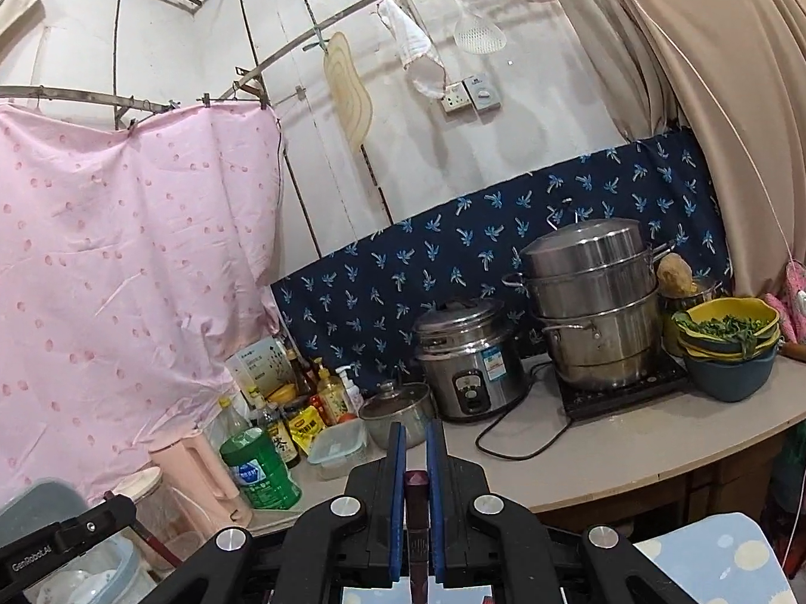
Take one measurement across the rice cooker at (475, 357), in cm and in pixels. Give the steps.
True size ≈ 22.5 cm
Endpoints: (424, 370), (516, 347)
Size in pixels = √((516 − 424)² + (370 − 347)²) = 95 px
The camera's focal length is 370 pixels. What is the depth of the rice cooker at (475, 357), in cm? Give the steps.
Depth = focal length × true size / size in pixels = 370 × 22.5 / 95 = 87.6 cm
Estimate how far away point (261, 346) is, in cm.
114.5
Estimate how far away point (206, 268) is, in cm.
93.0
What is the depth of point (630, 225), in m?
0.597
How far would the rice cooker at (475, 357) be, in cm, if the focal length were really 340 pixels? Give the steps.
Depth = focal length × true size / size in pixels = 340 × 22.5 / 95 = 80.5 cm
